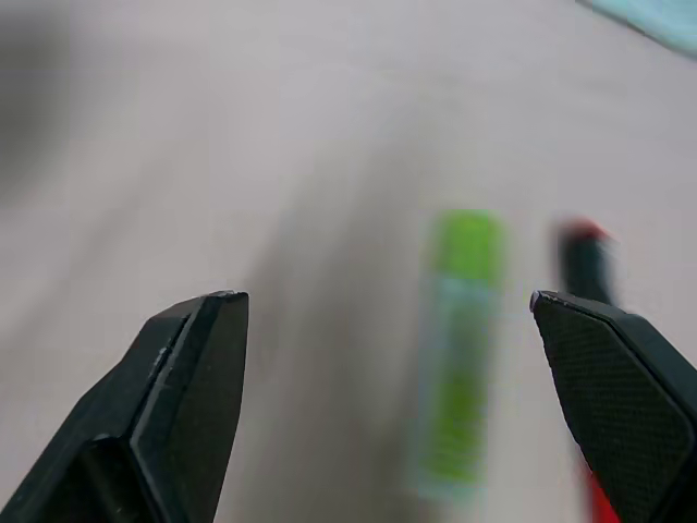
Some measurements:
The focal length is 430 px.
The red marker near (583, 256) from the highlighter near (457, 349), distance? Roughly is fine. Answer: A straight line from the red marker near (583, 256) to the highlighter near (457, 349) would be 3 in long.
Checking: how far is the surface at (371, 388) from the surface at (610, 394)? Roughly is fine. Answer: The actual distance between the surface at (371, 388) and the surface at (610, 394) is close to 4 in.
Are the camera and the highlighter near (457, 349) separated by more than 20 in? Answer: No
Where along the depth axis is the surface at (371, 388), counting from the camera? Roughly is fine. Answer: From the viewpoint of this photo, the surface at (371, 388) is 6 in away.
